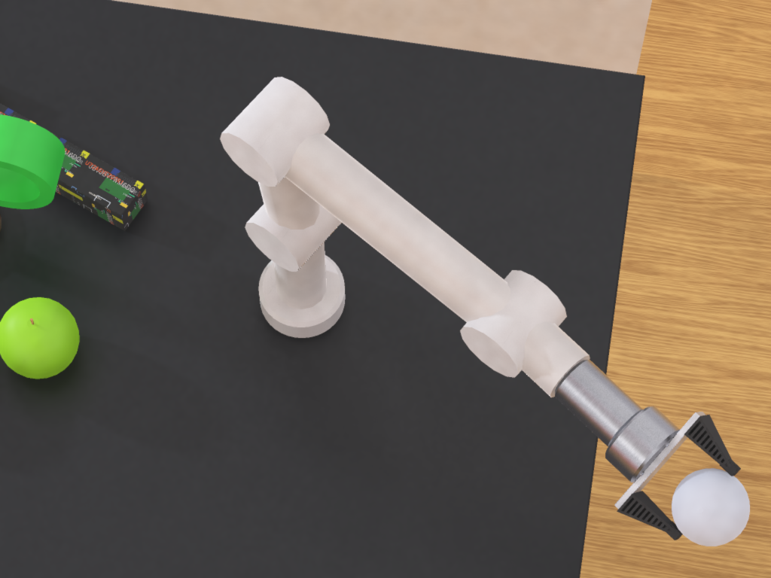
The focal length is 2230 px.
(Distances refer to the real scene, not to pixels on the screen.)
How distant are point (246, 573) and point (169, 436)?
0.520 ft

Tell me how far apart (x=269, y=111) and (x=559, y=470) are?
19.63 inches

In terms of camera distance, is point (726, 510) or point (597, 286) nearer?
point (726, 510)

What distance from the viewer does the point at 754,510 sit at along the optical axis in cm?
300.0

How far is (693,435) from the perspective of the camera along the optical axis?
1901 millimetres

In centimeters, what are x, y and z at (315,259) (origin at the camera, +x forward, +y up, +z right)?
(210.6, 2.8, -6.6)

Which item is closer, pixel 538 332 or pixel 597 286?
pixel 538 332

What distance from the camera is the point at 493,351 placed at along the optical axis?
196.0cm

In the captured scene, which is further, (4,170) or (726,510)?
(4,170)

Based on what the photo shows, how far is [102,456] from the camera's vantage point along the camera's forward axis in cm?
217.2

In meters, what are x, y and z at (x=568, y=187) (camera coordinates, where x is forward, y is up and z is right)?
(2.291, 0.104, 0.187)

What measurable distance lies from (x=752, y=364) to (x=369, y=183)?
128.4 centimetres

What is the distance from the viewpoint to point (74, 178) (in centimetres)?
225.2

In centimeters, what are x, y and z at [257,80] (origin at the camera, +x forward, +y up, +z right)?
(234.1, 21.9, -13.4)

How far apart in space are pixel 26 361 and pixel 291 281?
26.7cm

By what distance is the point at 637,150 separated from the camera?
321.9 centimetres

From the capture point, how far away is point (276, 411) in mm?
2191

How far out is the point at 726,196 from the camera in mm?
3190

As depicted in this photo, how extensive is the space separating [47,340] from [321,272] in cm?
27.1

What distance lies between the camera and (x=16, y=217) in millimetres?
2276

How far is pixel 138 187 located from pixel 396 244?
0.411 meters
